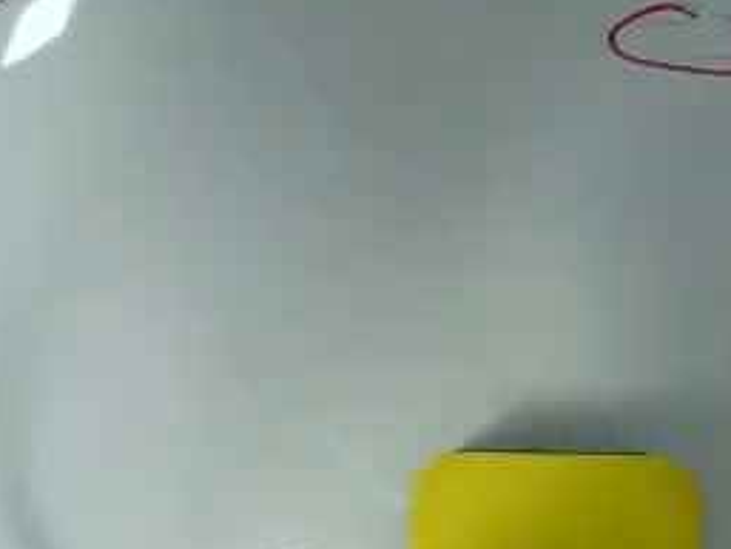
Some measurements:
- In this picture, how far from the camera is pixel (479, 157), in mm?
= 139
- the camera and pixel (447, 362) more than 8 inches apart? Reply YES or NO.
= NO.
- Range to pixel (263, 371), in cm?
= 13.9
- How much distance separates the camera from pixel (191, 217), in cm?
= 15.9
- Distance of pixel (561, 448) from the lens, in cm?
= 11.4
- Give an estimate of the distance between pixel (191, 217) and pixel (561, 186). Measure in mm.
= 94
